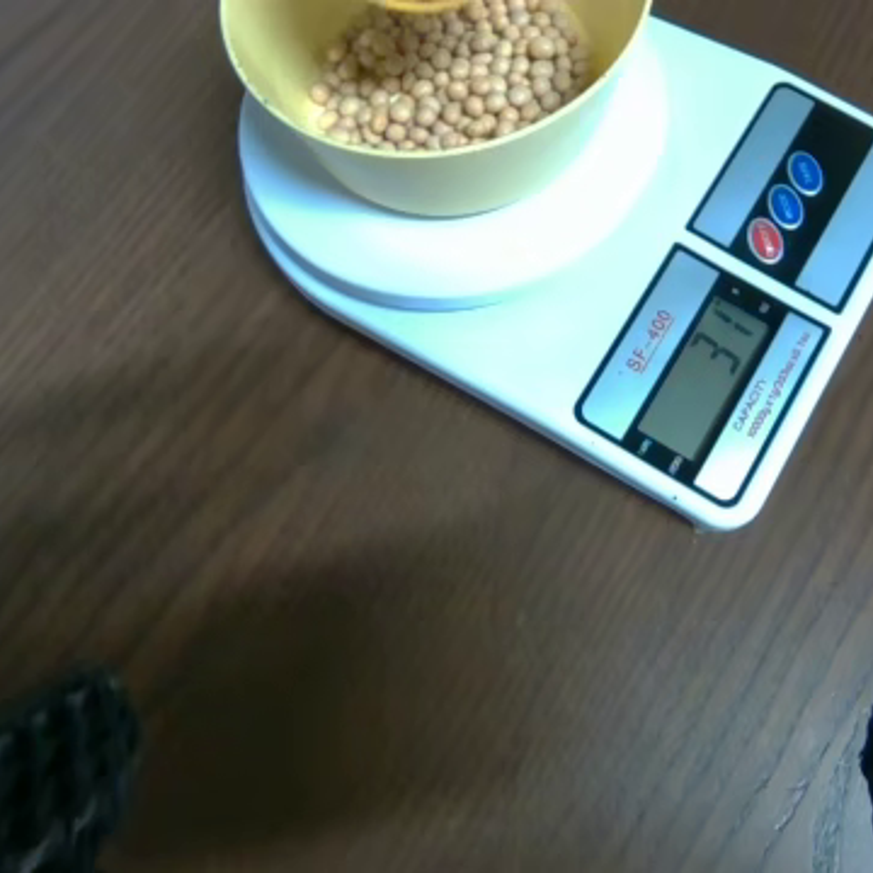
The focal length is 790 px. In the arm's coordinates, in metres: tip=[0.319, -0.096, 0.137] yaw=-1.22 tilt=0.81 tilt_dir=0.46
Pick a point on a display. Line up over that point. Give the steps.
Display: at (726, 343)
Going straight down, the gripper lands at: (556, 722)
Error right in the image ≈ 0.055 m
Error up in the image ≈ 0.111 m
Image right, in the arm's axes = (cos(yaw), sin(yaw)) = (cos(-1.22), sin(-1.22)) = (0.344, -0.939)
Image up, in the arm's axes = (-sin(yaw), cos(yaw)) = (0.939, 0.344)
Move = error right × image right + error up × image up = 0.055 × (0.344, -0.939) + 0.111 × (0.939, 0.344) = (0.123, -0.013) m
Target = tip + move = (0.319, -0.096) + (0.123, -0.013) = (0.442, -0.109) m
Length of the move = √(0.123² + (-0.013)²) = 0.124 m
Lined up already (within 0.02 m)? 0.124 ≥ 0.02, so no
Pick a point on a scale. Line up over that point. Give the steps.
Scale: at (638, 306)
Going straight down, the gripper lands at: (556, 722)
Error right in the image ≈ 0.029 m
Error up in the image ≈ 0.123 m
Image right, in the arm's axes = (cos(yaw), sin(yaw)) = (cos(-1.22), sin(-1.22)) = (0.344, -0.939)
Image up, in the arm's axes = (-sin(yaw), cos(yaw)) = (0.939, 0.344)
Move = error right × image right + error up × image up = 0.029 × (0.344, -0.939) + 0.123 × (0.939, 0.344) = (0.125, 0.015) m
Target = tip + move = (0.319, -0.096) + (0.125, 0.015) = (0.444, -0.081) m
Length of the move = √(0.125² + 0.015²) = 0.126 m
Lined up already (within 0.02 m)? 0.126 ≥ 0.02, so no
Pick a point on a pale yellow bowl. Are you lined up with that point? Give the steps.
Pale yellow bowl: at (471, 180)
Going straight down, the gripper lands at: (556, 722)
Error right in the image ≈ -0.017 m
Error up in the image ≈ 0.138 m
Image right, in the arm's axes = (cos(yaw), sin(yaw)) = (cos(-1.22), sin(-1.22)) = (0.344, -0.939)
Image up, in the arm's axes = (-sin(yaw), cos(yaw)) = (0.939, 0.344)
Move = error right × image right + error up × image up = -0.017 × (0.344, -0.939) + 0.138 × (0.939, 0.344) = (0.124, 0.063) m
Target = tip + move = (0.319, -0.096) + (0.124, 0.063) = (0.443, -0.033) m
Length of the move = √(0.124² + 0.063²) = 0.139 m
Lined up (within 0.02 m)? 0.139 ≥ 0.02, so no
